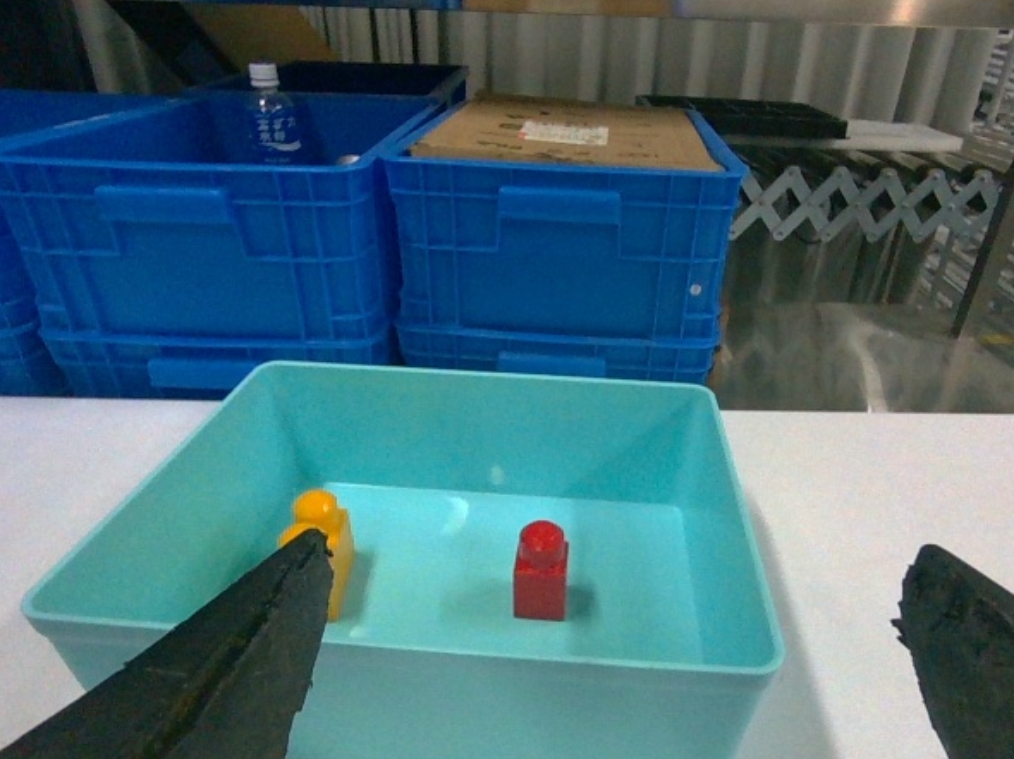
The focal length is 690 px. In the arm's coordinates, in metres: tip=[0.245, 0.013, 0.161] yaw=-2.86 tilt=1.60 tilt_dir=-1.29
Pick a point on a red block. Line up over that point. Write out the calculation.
Red block: at (543, 570)
Where the gripper would land: below the picture
Gap right in the picture ≈ -0.019 m
Gap up in the picture ≈ 0.218 m
Picture right, in the arm's axes = (cos(yaw), sin(yaw)) = (cos(-2.86), sin(-2.86)) = (-0.961, -0.278)
Picture up, in the arm's axes = (-sin(yaw), cos(yaw)) = (0.278, -0.961)
Move = gap right · picture right + gap up · picture up = -0.019 · (-0.961, -0.278) + 0.218 · (0.278, -0.961) = (0.079, -0.204) m
Target = tip + move = (0.245, 0.013) + (0.079, -0.204) = (0.324, -0.191) m
Distance to move = √(0.079² + (-0.204)²) = 0.219 m
Lined up before the move (within 0.02 m)? 0.219 ≥ 0.02, so no
